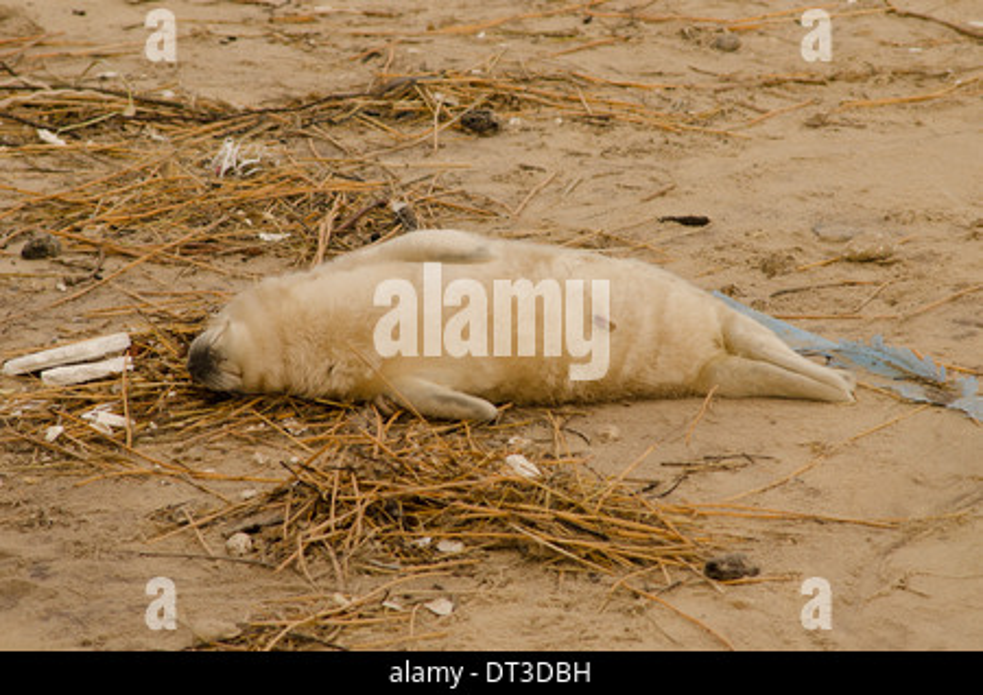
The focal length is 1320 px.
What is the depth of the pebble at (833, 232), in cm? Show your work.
Endpoints: (812, 232), (860, 232)
True size ≈ 23.9 cm
Size in pixels = 860 − 812 = 48 px
Distance = focal length × true size ÷ size in pixels = 1320 × 23.9 ÷ 48 = 657.2 cm
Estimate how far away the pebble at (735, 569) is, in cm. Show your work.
Endpoints: (702, 571), (758, 566)
True size ≈ 17.0 cm
Size in pixels = √((758 − 702)² + (571 − 566)²) = 56 px
Distance = focal length × true size ÷ size in pixels = 1320 × 17.0 ÷ 56 = 400.7 cm
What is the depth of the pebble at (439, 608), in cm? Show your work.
Endpoints: (424, 606), (454, 606)
True size ≈ 8.7 cm
Size in pixels = 454 − 424 = 30 px
Distance = focal length × true size ÷ size in pixels = 1320 × 8.7 ÷ 30 = 382.8 cm
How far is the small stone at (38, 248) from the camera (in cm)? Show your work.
Endpoints: (20, 250), (61, 246)
True size ≈ 18.9 cm
Size in pixels = √((61 − 20)² + (250 − 246)²) = 41 px
Distance = focal length × true size ÷ size in pixels = 1320 × 18.9 ÷ 41 = 608.5 cm
